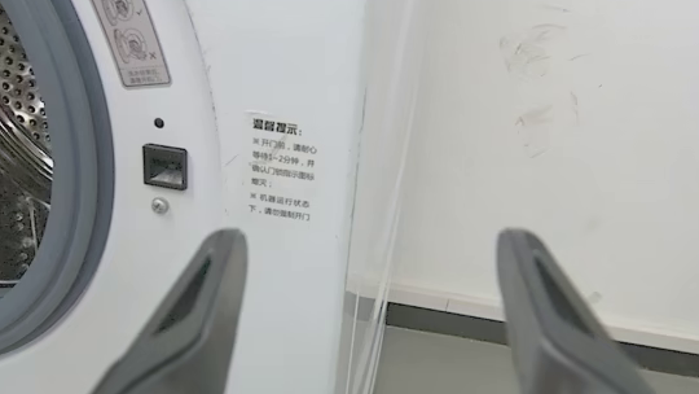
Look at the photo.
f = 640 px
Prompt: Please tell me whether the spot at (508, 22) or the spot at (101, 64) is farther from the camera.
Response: The spot at (508, 22).

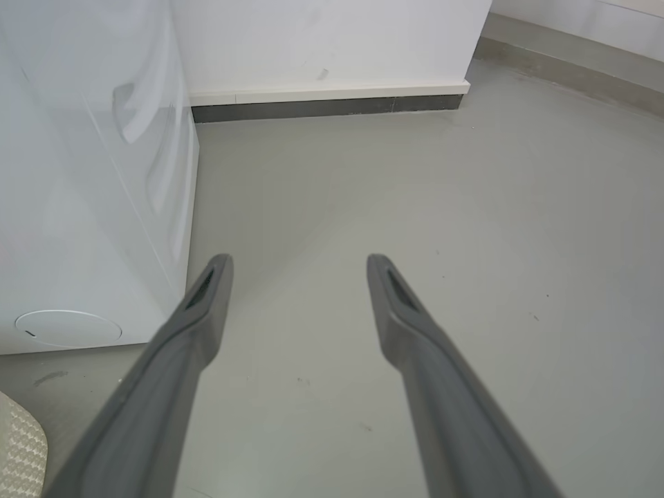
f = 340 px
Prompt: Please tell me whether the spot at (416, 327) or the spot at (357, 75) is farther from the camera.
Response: The spot at (357, 75).

